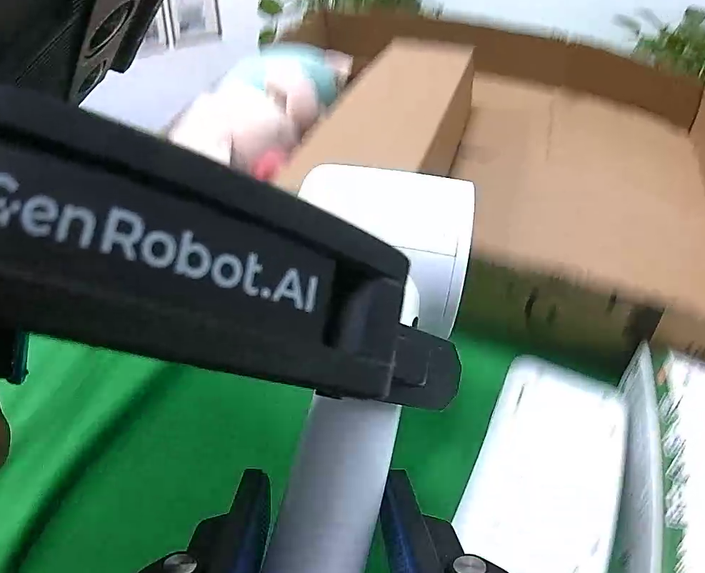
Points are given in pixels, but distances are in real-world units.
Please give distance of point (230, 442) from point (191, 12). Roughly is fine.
About 177 cm
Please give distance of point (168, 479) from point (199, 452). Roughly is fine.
About 2 cm
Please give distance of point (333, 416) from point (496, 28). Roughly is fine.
About 45 cm
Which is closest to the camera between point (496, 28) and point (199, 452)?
Point (199, 452)
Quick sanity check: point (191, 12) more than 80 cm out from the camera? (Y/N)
Y
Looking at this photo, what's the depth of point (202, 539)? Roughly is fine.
About 8 cm
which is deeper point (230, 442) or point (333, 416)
Point (230, 442)
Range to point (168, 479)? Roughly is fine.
About 19 cm
